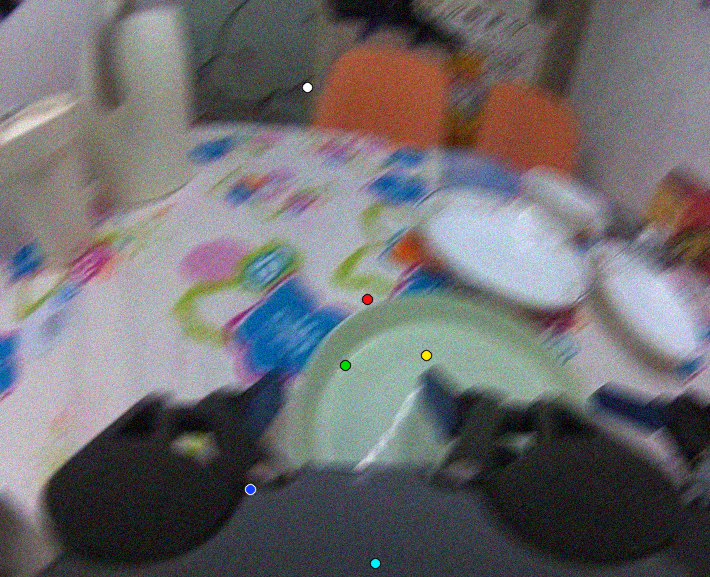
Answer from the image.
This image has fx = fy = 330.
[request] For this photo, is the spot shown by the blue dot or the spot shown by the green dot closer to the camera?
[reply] The spot shown by the blue dot
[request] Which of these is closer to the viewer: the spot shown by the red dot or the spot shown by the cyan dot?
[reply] The spot shown by the cyan dot
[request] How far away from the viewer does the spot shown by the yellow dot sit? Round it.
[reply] 8 inches
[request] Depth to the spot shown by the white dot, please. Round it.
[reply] 49 inches
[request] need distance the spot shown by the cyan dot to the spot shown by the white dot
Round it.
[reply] 61 inches
